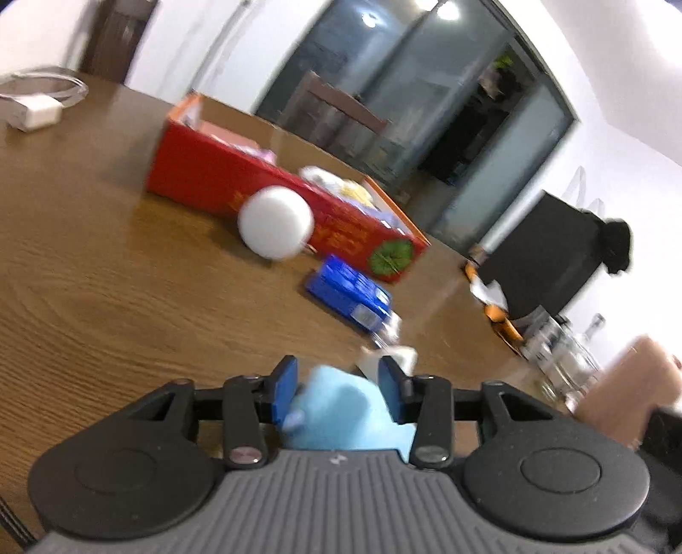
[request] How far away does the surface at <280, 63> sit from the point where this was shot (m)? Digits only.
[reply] 1.501
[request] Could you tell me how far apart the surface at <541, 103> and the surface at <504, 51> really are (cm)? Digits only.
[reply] 56.0
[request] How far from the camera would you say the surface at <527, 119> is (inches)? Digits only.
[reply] 83.3
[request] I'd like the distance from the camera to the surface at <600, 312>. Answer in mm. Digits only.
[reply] 1962
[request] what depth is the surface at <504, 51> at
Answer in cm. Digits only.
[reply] 193.7
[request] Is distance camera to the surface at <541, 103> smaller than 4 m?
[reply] yes
